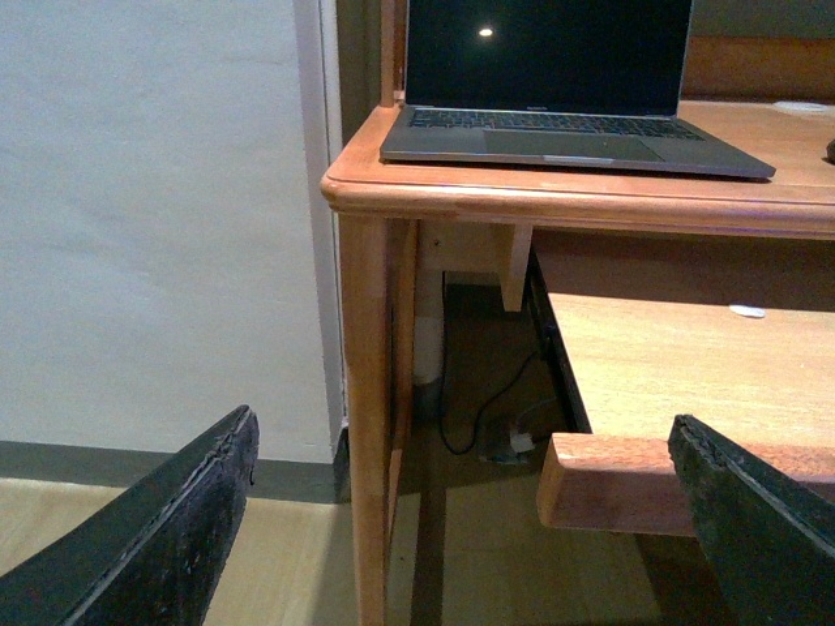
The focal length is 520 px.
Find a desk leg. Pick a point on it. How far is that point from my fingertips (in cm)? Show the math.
Where the fingertips would meet: at (462, 430), depth ≈ 10.2 cm
Desk leg: at (363, 235), depth ≈ 39.3 cm
Ahead = object depth - fingertip depth = 39.3 - 10.2 = 29.1 cm
Right of the fingertips ≈ -4.9 cm
Down from the fingertips ≈ -8.5 cm
Straight-line distance = √(ahead² + right² + down²) = √(29.1² + (-4.9)² + (-8.5)²) = 30.7 cm
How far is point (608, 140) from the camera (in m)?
0.45
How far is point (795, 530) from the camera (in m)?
0.07
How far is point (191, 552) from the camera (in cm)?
7.7
